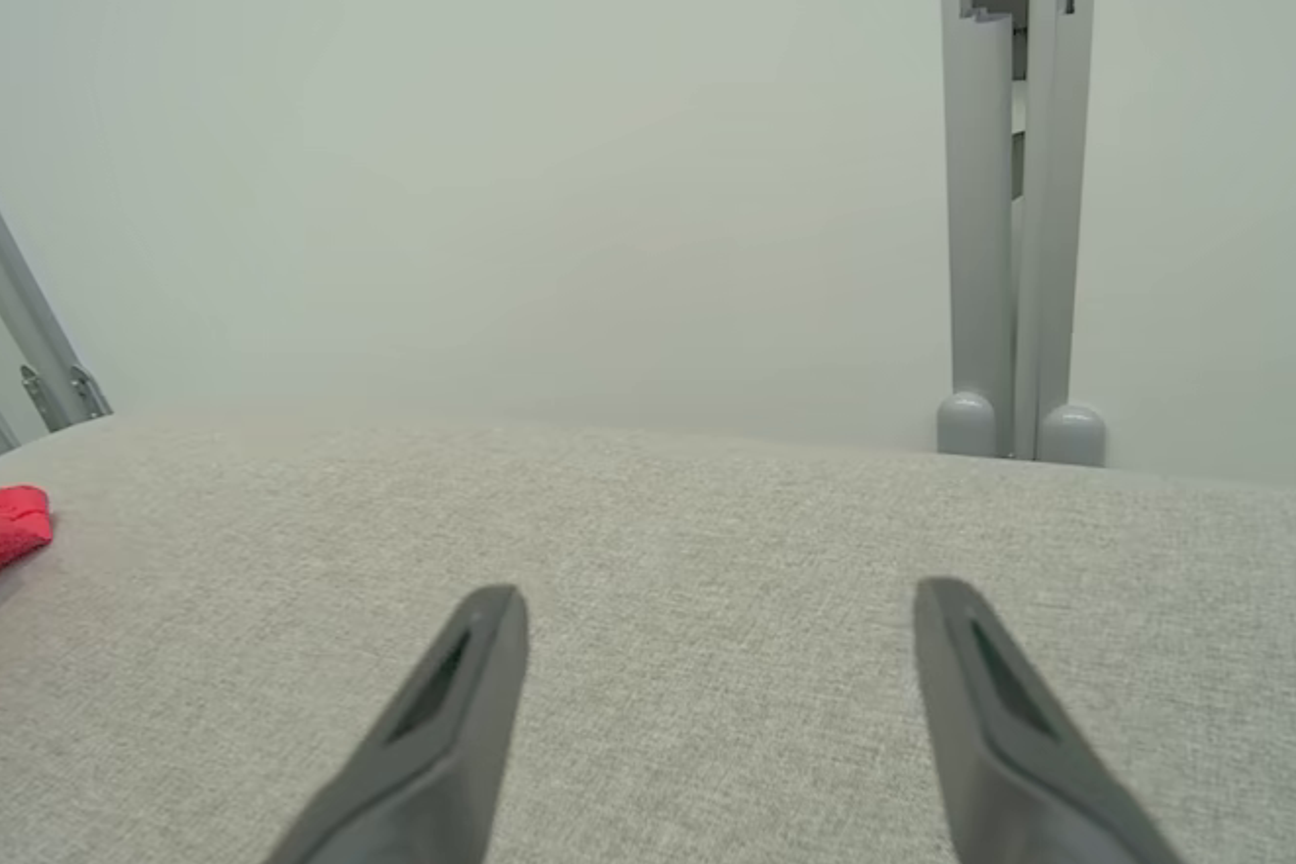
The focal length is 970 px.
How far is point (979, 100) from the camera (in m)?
0.55
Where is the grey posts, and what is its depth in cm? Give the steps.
Position in the image: (975, 128)
Opposite edges: (946, 149), (1088, 148)
Apparent size = √((1088 - 946)² + (149 - 148)²) = 142 px
Real size ≈ 7.7 cm
Distance = focal length · real size / apparent size = 970 · 7.7 / 142 = 52.6 cm
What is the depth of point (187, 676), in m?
0.30
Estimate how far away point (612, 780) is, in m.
0.23
